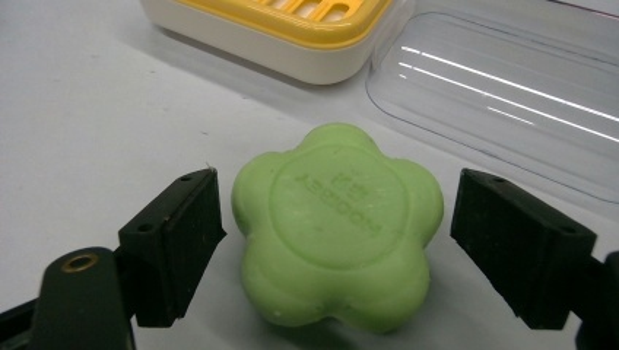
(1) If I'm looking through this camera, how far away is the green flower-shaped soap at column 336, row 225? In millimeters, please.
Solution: 85 mm.
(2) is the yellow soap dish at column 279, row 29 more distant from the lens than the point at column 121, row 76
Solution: No.
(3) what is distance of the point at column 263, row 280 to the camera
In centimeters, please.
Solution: 8.2 cm.
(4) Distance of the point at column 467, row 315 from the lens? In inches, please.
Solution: 4.2 in.
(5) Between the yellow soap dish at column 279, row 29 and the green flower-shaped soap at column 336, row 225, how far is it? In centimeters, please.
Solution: 9.2 cm.
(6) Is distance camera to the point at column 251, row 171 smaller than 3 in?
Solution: No.
